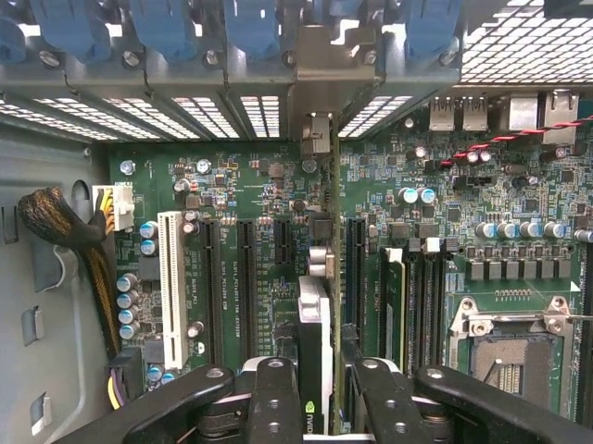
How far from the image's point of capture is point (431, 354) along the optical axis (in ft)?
0.706

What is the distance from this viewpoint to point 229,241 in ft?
0.681

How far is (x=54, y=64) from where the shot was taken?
0.091 m

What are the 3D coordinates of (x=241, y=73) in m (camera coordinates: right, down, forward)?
(-0.014, -0.040, 0.094)

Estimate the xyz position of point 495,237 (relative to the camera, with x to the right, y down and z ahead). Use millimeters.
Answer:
(117, 6, 212)

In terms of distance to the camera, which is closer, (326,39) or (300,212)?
(326,39)

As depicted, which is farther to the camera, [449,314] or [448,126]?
[449,314]

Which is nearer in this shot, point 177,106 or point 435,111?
point 177,106

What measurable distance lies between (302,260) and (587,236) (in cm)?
16.6

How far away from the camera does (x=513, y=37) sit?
0.386ft

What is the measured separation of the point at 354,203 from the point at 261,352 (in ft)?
0.336

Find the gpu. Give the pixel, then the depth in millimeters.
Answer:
[314, 310], 136 millimeters

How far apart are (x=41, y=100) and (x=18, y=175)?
0.053 m

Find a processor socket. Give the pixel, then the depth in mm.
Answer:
(514, 355), 218 mm

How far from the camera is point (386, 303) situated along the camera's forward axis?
8.06 inches

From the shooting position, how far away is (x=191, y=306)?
8.25 inches

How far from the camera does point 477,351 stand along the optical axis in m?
0.216

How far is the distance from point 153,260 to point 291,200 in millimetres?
84

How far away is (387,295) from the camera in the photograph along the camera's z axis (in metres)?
0.203
